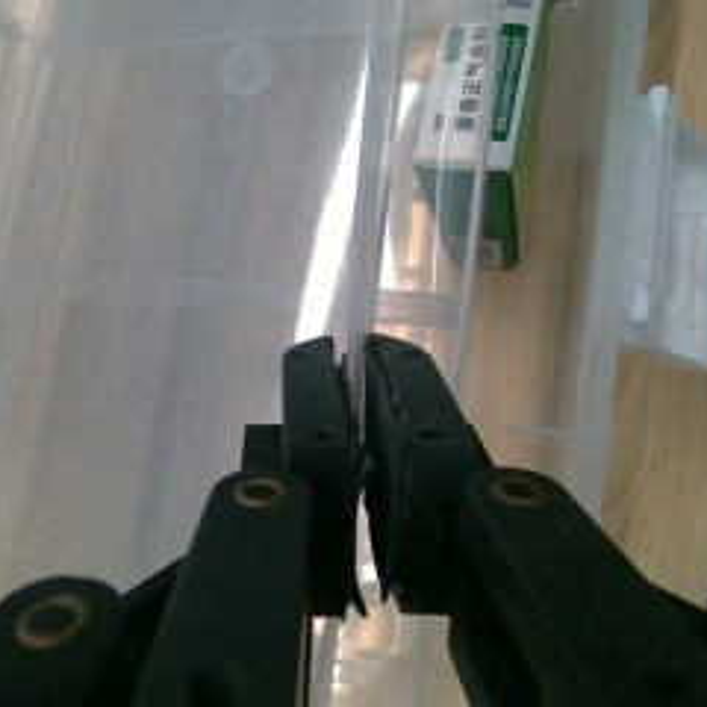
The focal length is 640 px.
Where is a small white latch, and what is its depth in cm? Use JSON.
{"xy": [687, 331], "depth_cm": 18.4}
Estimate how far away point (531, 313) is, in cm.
25.7
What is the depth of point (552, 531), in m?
0.07
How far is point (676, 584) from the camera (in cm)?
22.4
